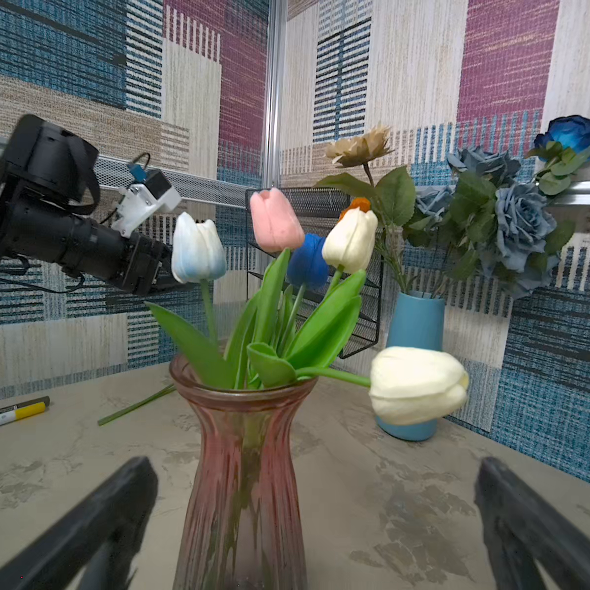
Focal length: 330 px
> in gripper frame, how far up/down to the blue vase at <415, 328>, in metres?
Shift 0.188m down.
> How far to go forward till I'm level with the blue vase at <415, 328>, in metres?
About 0.364m.
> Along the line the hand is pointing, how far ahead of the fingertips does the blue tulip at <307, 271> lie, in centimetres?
Approx. 18.8cm.
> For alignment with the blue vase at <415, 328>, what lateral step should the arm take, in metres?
About 0.160m to the right.
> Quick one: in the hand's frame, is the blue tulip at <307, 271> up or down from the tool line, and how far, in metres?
Move 0.022m down.
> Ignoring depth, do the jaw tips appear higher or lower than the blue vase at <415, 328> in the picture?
In the picture, the jaw tips appear lower than the blue vase at <415, 328>.
